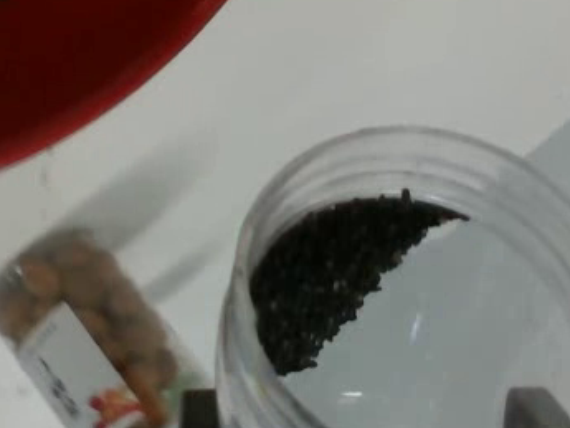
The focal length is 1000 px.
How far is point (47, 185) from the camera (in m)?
0.402
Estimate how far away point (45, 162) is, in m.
0.387
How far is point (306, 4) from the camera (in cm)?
41.9
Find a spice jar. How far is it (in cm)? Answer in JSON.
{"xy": [99, 352], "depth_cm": 41.4}
